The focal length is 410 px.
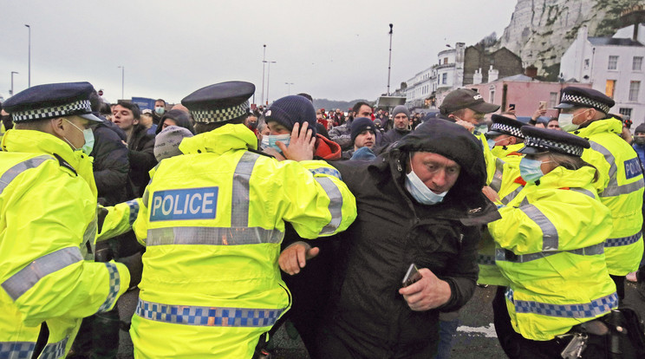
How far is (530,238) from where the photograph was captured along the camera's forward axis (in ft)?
7.89

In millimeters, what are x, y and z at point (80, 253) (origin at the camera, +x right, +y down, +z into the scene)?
(-1048, 321, 1773)

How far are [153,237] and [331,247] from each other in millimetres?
999

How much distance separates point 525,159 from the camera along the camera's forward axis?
292 centimetres

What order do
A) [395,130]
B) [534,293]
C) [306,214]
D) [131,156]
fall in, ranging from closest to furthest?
[306,214] → [534,293] → [131,156] → [395,130]

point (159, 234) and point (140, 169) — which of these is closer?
point (159, 234)

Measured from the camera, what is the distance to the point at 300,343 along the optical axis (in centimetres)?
441

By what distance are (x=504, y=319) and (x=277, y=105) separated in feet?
7.43

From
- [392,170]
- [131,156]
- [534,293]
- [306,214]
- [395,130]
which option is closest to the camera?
[306,214]

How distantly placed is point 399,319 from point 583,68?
54.5 meters

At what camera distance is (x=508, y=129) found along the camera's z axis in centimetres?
449

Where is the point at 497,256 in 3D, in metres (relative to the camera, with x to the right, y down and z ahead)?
(1.19, 0.52, 2.80)

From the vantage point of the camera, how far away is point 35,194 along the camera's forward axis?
5.74ft

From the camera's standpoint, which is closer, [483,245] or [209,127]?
[209,127]

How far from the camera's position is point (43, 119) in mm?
2166

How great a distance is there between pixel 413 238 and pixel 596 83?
51.8 metres

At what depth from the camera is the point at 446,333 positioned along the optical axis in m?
3.40

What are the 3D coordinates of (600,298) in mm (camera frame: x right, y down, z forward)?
(1745, 749, 2576)

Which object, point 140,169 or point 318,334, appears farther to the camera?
point 140,169

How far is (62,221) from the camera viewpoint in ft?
5.82

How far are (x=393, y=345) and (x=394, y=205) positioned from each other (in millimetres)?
731

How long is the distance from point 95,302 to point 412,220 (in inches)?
61.2

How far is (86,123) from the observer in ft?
7.80
